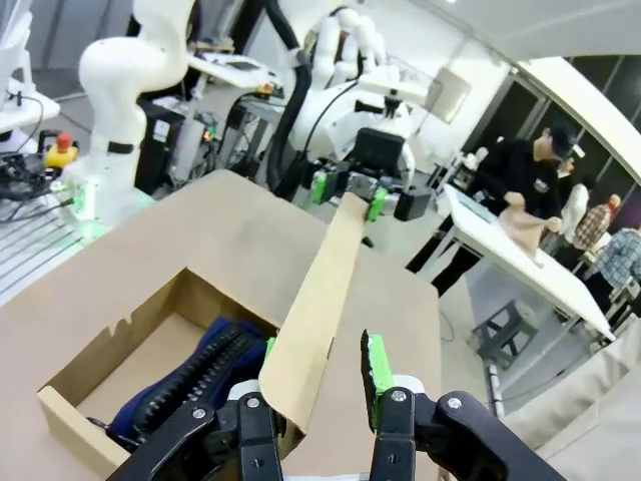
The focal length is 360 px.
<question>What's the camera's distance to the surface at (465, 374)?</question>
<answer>roughly 2060mm</answer>
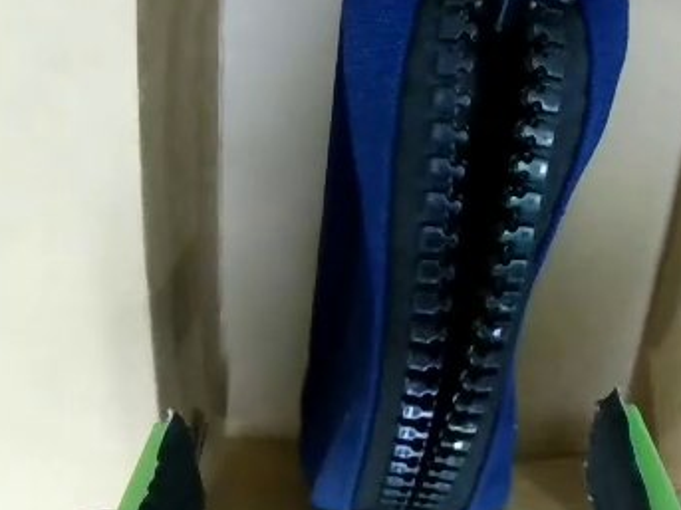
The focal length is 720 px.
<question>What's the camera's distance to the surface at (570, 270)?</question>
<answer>roughly 280mm</answer>
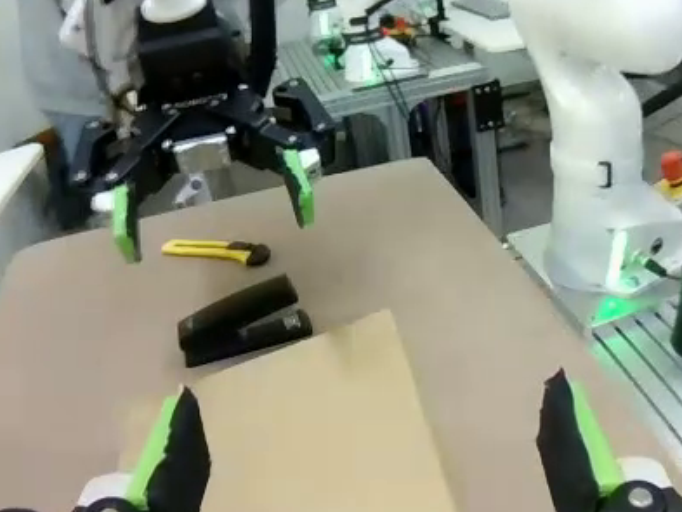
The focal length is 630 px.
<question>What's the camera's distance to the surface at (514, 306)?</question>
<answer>roughly 552mm</answer>
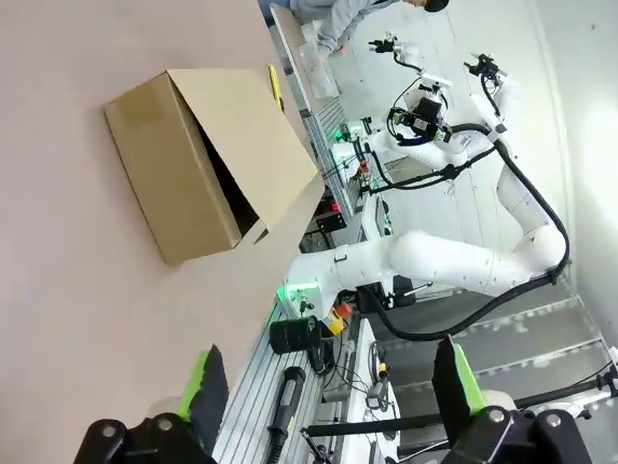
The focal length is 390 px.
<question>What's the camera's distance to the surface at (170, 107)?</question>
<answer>roughly 325mm</answer>
